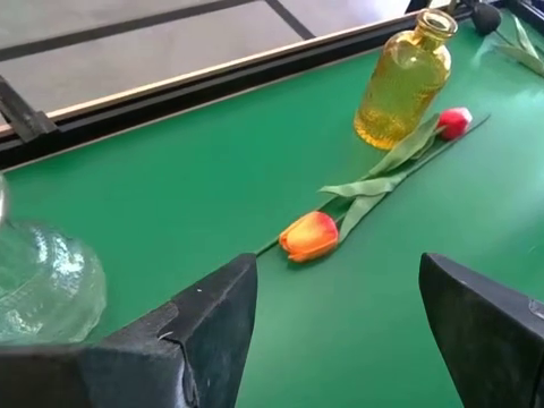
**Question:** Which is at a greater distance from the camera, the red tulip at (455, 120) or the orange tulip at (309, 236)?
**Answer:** The red tulip

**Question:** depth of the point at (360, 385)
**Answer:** Roughly 25.4 cm

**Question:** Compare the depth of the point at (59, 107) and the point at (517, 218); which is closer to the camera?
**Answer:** The point at (517, 218)

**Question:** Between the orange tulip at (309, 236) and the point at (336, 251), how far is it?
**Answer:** Roughly 3.8 cm

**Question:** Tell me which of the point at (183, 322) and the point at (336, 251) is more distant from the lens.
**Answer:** The point at (336, 251)

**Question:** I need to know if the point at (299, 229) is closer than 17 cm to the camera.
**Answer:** Nope

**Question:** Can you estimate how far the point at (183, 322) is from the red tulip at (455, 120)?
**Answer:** Roughly 39.2 cm

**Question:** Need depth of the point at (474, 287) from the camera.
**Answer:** Roughly 7.6 cm

